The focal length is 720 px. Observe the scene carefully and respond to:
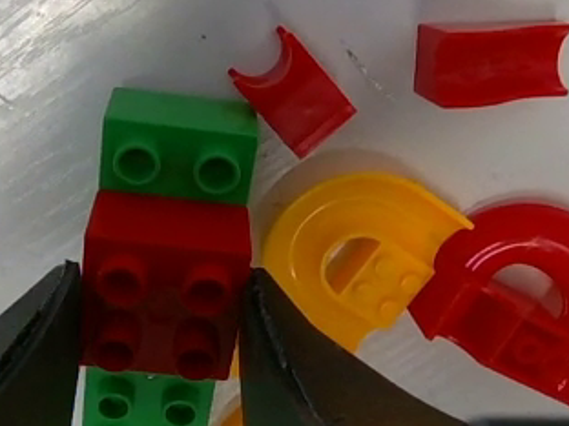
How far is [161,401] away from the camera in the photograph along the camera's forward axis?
161 mm

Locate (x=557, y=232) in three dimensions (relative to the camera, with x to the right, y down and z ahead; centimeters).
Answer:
(6.3, 0.4, 17.6)

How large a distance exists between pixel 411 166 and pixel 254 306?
68mm

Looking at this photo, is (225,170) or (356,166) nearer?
(225,170)

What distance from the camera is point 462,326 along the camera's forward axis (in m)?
0.17

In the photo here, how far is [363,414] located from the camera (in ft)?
0.26

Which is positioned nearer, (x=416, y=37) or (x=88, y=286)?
(x=88, y=286)

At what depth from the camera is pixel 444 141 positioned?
173 mm

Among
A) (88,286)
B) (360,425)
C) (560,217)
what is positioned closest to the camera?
(360,425)

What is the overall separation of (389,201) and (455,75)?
0.03m

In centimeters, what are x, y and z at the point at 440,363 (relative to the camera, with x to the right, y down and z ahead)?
(4.0, 3.9, 19.4)

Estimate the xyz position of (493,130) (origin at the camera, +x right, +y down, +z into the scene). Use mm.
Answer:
(48, -19, 174)

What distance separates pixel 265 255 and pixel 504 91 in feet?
0.21

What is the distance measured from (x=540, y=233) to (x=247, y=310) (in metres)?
0.08

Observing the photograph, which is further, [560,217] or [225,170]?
[560,217]

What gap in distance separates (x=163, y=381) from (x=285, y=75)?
2.87 inches

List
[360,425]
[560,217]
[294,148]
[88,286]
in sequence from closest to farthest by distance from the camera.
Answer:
[360,425], [88,286], [294,148], [560,217]

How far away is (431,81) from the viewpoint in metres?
0.16

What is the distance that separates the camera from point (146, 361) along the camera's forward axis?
0.14 meters

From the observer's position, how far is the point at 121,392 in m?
0.15

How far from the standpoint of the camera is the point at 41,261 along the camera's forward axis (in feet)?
0.55

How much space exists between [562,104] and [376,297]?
6.2cm

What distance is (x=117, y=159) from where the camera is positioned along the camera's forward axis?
0.14m
